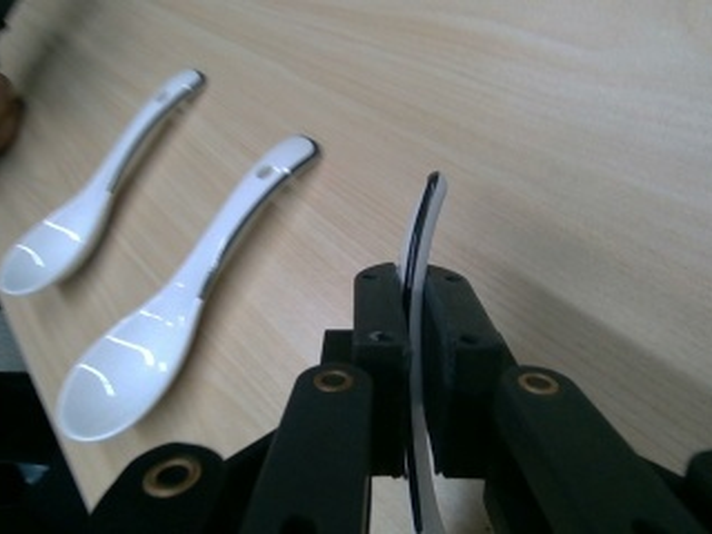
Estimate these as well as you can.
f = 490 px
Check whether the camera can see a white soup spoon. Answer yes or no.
Yes
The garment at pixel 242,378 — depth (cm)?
No garment in this image
